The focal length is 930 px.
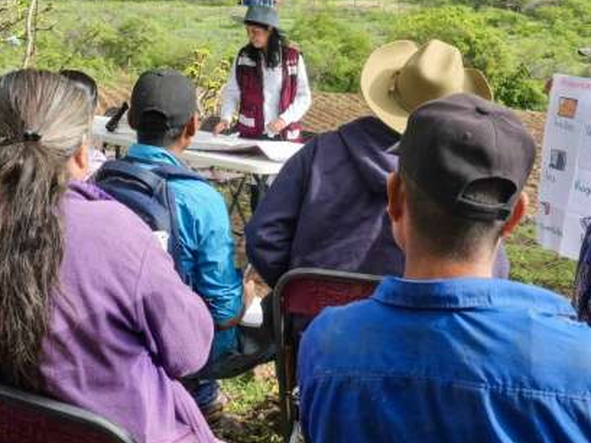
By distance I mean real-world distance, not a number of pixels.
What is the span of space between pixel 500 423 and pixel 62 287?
34.7 inches

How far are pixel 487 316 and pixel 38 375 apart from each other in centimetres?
90

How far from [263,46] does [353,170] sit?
370 centimetres

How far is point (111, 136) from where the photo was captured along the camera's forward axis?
5.32 meters

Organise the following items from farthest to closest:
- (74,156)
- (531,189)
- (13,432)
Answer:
(531,189) → (74,156) → (13,432)

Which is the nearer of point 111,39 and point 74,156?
point 74,156

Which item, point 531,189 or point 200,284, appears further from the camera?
point 531,189

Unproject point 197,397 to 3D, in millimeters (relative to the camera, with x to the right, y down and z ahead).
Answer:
(-356, 639, 3402)

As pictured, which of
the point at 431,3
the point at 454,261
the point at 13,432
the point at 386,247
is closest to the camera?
the point at 454,261

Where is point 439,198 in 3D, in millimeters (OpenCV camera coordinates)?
(201, -32, 1285)

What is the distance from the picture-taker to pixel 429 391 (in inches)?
48.8

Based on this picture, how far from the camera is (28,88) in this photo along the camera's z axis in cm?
198

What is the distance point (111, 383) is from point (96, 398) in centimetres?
4

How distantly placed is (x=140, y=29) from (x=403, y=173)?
25.0 meters

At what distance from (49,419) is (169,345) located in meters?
0.29

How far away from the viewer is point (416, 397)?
1250mm

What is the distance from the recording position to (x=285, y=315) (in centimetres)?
242

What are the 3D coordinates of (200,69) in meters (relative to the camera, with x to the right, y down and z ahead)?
(-1.06, -1.68, 10.28)

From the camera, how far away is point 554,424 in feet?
3.93

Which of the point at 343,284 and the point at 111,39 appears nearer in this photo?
the point at 343,284

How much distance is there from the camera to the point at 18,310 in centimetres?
169

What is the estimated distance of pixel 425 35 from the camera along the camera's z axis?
86.0 ft

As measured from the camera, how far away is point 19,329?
1.69 metres
